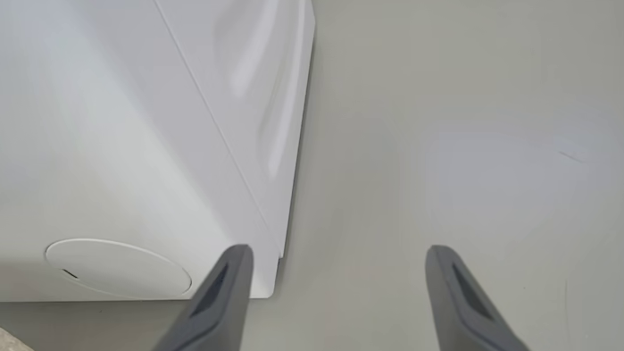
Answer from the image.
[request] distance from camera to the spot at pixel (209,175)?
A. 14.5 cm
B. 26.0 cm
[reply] B
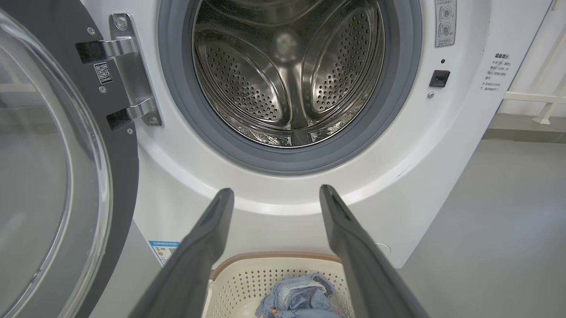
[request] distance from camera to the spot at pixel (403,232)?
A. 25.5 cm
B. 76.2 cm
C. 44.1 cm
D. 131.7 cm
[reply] C
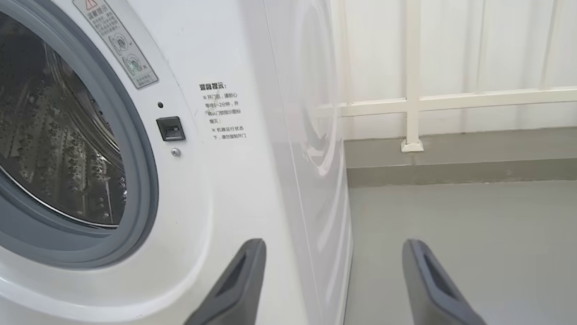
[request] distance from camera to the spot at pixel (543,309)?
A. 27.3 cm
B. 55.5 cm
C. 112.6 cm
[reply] B
